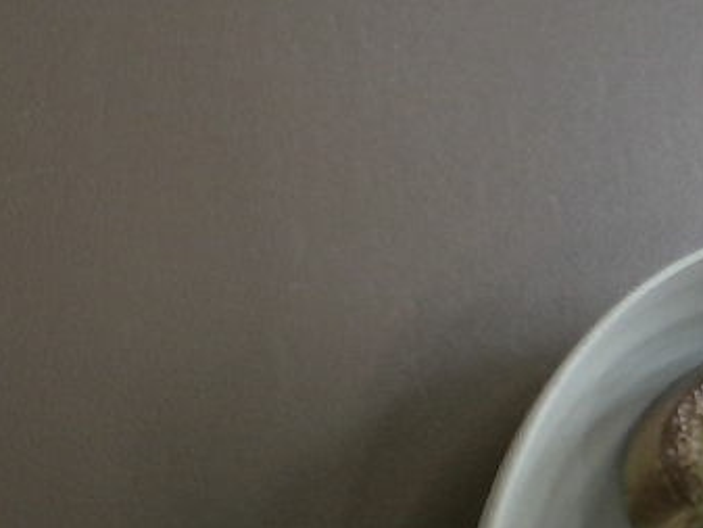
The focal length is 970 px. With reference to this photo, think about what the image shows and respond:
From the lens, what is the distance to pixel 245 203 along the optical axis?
0.189 meters

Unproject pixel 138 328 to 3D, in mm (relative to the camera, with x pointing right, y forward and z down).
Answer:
(-38, 174, 12)

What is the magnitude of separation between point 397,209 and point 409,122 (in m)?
0.021

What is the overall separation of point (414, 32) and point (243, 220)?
0.061 meters

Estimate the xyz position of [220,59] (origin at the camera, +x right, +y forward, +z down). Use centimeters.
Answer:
(-2.6, 19.7, -4.0)

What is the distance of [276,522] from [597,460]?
66 mm

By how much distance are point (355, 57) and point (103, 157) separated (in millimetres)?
58

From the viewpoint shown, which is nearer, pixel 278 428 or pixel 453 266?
pixel 278 428

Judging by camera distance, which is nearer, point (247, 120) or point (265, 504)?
point (265, 504)

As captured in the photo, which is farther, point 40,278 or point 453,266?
point 453,266

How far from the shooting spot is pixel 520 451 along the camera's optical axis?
0.174 metres

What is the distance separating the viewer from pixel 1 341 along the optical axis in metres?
0.165

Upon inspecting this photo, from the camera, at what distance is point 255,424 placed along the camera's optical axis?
0.572 feet

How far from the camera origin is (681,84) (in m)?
0.238

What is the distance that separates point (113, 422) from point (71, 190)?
0.043 m

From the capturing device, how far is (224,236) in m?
0.185

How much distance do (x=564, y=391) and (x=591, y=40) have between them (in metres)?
0.094

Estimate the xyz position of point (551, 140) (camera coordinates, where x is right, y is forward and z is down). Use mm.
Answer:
(45, 219, -28)

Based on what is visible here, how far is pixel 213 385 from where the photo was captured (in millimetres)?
175

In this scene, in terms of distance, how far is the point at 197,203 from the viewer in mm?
185

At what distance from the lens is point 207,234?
18.4 cm
